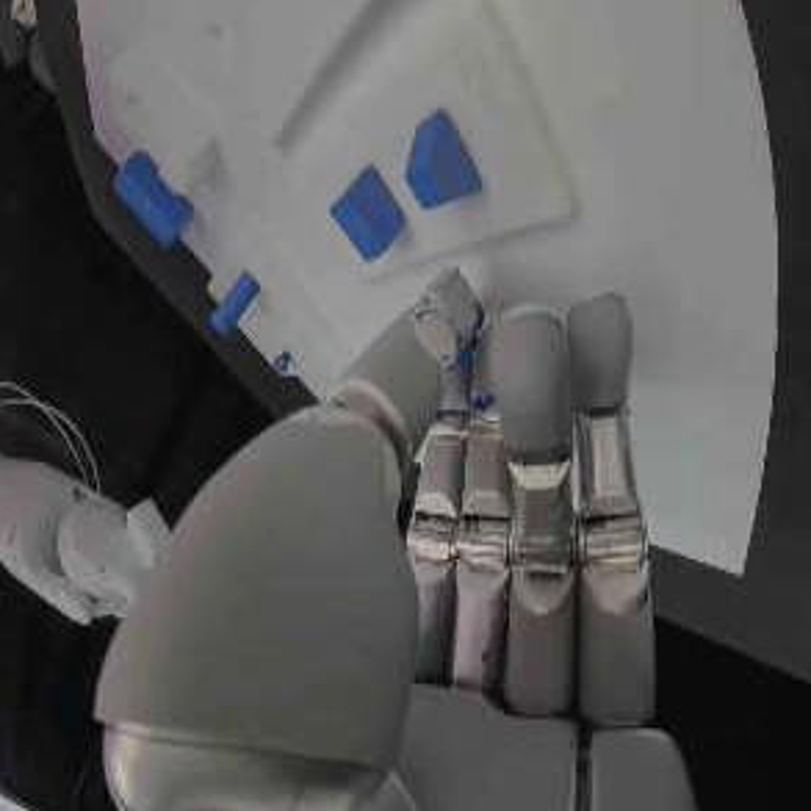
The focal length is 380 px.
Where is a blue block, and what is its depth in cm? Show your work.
Pixel: (441, 170)
Edges: (418, 127), (455, 201)
Span in pixels = √((455 - 418)² + (201 - 127)²) = 83 px
Physical span ≈ 1.9 cm
Depth = focal length × physical span / span in pixels = 380 × 1.9 / 83 = 8.7 cm
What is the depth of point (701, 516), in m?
0.13
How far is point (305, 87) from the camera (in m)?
0.10
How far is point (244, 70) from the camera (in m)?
0.11
